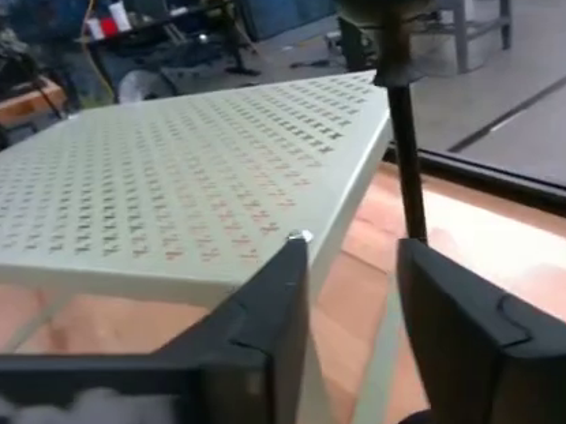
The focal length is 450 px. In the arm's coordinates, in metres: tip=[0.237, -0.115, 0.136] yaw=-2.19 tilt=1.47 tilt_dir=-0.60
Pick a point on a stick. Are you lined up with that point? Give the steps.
Stick: pixel (405, 150)
Going straight down, the gripper lands at: (376, 313)
Gap right in the picture ≈ 0.016 m
Gap up in the picture ≈ 0.017 m
Picture right, in the arm's axes = (cos(yaw), sin(yaw)) = (cos(-2.19), sin(-2.19)) = (-0.580, -0.814)
Picture up, in the arm's axes = (-sin(yaw), cos(yaw)) = (0.814, -0.580)
Move = gap right × picture right + gap up × picture up = 0.016 × (-0.580, -0.814) + 0.017 × (0.814, -0.580) = (0.005, -0.023) m
Target = tip + move = (0.237, -0.115) + (0.005, -0.023) = (0.242, -0.138) m
Length of the move = √(0.005² + (-0.023)²) = 0.024 m
Lined up (within 0.02 m)? 0.024 ≥ 0.02, so no
